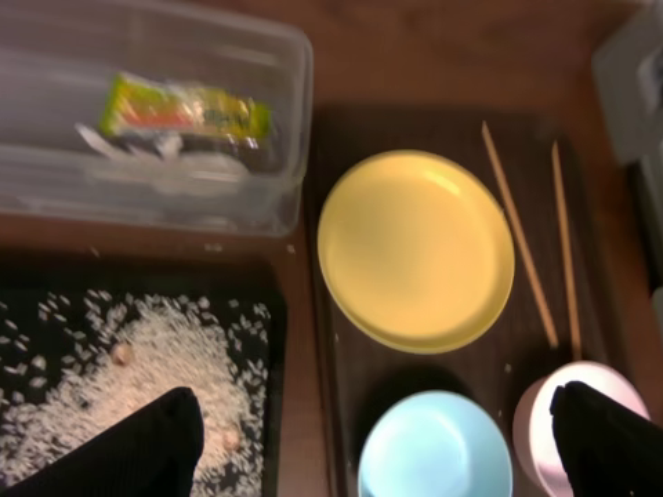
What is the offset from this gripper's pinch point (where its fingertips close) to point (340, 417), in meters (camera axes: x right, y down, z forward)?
(0.000, 0.102, 0.265)

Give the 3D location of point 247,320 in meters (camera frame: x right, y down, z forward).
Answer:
(-0.066, 0.059, 0.371)

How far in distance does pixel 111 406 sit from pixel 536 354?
356mm

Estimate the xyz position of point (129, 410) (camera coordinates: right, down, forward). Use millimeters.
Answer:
(-144, 117, 335)

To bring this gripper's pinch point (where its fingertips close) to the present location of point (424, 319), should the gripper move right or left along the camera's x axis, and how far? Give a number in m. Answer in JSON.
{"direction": "right", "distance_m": 0.075}

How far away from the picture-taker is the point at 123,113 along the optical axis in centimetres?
38.6

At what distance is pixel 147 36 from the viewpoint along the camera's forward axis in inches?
14.06

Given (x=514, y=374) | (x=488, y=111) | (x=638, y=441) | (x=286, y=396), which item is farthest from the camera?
(x=488, y=111)

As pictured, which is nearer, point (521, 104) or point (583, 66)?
point (521, 104)

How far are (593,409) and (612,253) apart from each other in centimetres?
46.1

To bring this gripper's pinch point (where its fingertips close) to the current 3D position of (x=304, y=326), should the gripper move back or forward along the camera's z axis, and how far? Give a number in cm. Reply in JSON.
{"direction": "forward", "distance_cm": 28.2}

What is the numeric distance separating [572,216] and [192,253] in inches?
14.96

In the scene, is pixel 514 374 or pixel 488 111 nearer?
pixel 514 374

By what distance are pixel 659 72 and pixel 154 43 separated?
1.620ft

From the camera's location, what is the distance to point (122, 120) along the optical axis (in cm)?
38.4

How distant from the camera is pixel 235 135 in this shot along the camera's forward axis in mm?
404

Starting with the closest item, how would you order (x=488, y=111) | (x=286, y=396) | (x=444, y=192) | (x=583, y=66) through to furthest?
(x=286, y=396), (x=444, y=192), (x=488, y=111), (x=583, y=66)

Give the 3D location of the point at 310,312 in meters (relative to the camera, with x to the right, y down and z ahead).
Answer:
(-0.017, 0.054, 0.381)

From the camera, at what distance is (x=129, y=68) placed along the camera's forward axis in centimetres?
39.4

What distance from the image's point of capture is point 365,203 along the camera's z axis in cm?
41.4

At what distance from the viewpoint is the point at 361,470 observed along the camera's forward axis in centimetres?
33.4

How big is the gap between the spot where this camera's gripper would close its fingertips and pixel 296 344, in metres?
0.282

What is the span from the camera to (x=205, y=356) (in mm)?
356

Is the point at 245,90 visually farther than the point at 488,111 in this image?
No

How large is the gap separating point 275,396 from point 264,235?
13.4 centimetres

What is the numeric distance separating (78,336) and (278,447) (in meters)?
0.170

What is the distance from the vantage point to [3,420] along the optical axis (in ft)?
1.061
